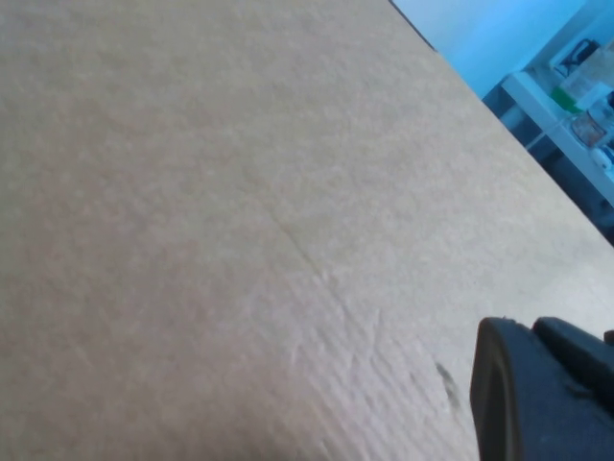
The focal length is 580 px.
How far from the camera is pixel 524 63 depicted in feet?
3.873

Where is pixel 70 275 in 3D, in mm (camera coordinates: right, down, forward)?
(-50, 8, 123)

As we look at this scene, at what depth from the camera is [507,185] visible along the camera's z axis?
215 mm

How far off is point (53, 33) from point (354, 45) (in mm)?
111

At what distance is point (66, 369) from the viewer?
11.1 cm

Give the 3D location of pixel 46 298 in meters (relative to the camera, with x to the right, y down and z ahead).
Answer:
(-0.052, 0.012, 0.117)

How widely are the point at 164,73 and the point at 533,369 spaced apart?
0.428 feet

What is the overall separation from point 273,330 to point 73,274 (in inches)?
1.80

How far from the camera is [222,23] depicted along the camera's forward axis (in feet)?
0.655

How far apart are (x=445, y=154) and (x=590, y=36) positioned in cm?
134.1

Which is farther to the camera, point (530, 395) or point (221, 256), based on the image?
point (221, 256)

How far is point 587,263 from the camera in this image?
21.1cm

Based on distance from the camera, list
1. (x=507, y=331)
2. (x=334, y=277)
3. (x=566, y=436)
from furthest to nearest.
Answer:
(x=334, y=277), (x=507, y=331), (x=566, y=436)

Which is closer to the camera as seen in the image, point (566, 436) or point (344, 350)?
point (566, 436)

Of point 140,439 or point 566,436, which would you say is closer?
point 566,436

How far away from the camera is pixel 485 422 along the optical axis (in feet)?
0.357

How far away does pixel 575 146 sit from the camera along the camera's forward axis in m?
1.098

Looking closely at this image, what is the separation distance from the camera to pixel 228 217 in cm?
15.1

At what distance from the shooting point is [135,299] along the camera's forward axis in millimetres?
126

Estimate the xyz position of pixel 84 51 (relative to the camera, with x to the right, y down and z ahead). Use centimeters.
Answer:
(-6.2, -5.1, 16.4)

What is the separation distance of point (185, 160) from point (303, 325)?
0.178 ft

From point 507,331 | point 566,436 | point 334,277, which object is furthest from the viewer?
point 334,277

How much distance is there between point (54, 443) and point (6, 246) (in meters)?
0.042
